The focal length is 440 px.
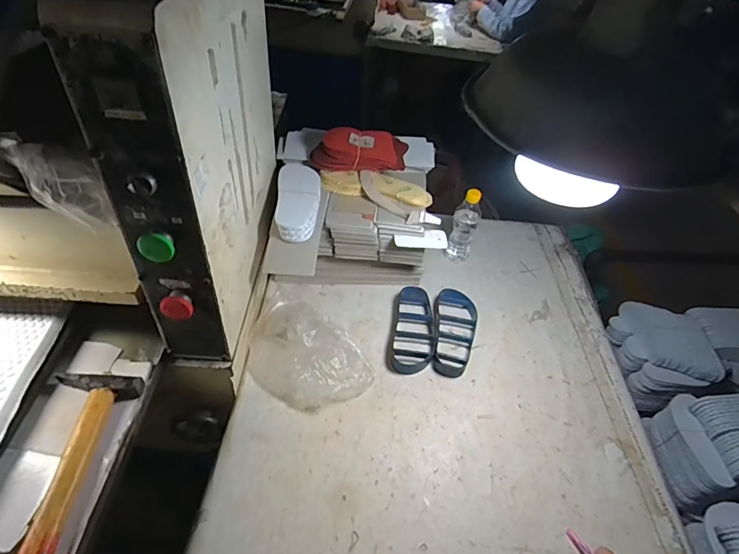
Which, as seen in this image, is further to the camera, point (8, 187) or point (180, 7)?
point (8, 187)

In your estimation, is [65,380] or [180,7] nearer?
[180,7]

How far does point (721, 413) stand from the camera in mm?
936

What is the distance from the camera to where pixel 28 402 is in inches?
23.01

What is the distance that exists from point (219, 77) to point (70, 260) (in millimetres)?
324

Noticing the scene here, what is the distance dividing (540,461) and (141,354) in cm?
66.2

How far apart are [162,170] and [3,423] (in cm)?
38.9

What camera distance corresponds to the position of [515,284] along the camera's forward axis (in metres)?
1.044

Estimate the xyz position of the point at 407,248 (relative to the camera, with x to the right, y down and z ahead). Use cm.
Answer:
(7.6, -5.8, 88.3)

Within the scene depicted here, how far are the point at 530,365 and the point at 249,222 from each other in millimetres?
600

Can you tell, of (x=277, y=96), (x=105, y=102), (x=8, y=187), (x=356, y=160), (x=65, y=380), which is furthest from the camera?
(x=277, y=96)

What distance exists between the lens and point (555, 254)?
111.8 cm

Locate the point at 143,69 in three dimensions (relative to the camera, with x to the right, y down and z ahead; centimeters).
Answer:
(-20.1, -18.4, 39.0)

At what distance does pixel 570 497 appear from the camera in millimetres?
690

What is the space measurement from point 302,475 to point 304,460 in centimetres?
2.4

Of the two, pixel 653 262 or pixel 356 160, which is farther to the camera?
pixel 653 262

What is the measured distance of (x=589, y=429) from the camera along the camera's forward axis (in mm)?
778

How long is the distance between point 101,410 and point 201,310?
0.599ft

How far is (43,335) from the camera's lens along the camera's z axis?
2.085ft

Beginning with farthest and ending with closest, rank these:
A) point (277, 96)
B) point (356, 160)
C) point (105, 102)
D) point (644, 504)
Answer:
point (277, 96), point (356, 160), point (644, 504), point (105, 102)

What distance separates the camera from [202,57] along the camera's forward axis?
492 millimetres

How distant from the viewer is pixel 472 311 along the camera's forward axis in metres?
0.934

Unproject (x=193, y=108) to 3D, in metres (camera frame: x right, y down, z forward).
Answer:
(-0.187, -0.179, 0.467)
